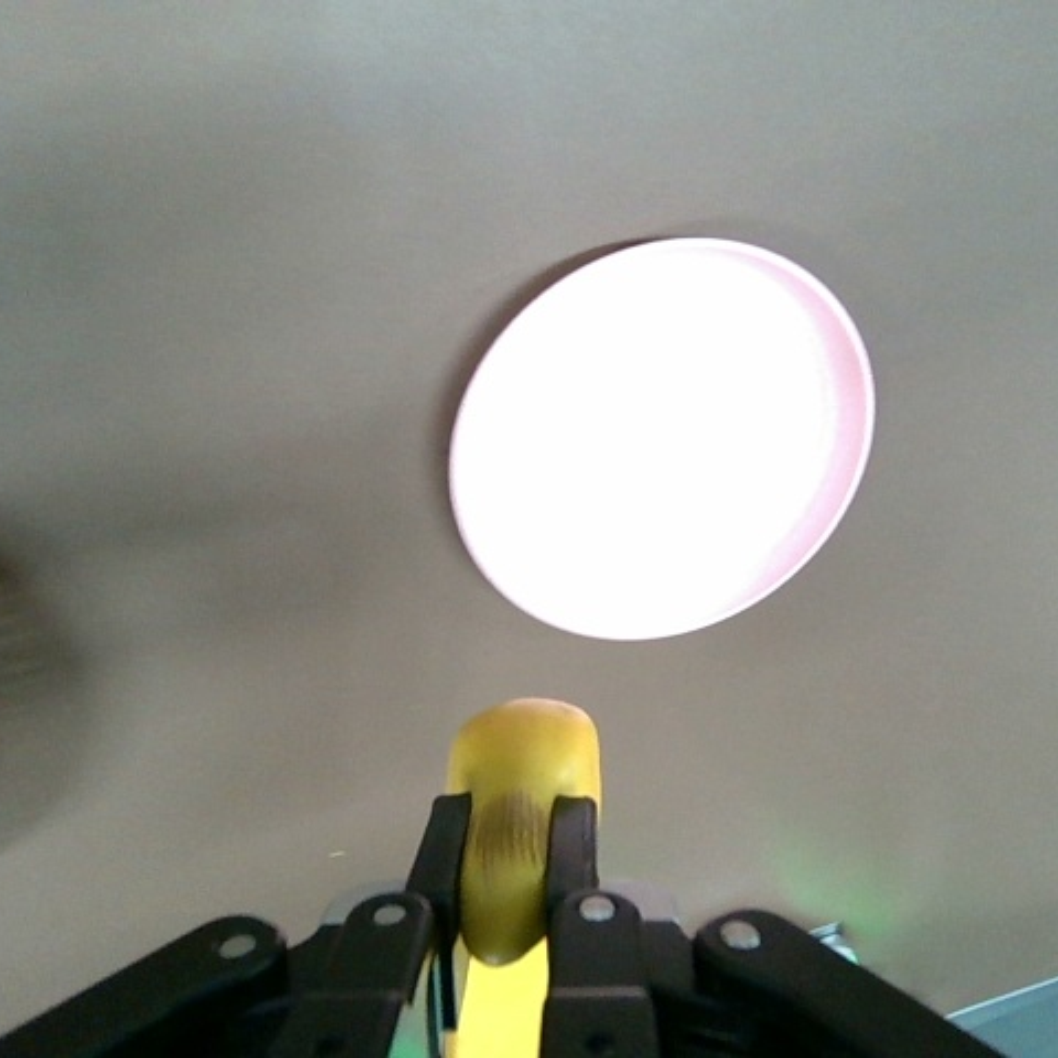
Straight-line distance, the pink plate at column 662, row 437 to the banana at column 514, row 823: 28.0 centimetres.
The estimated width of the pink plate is 19.8 centimetres.
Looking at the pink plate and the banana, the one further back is the pink plate.
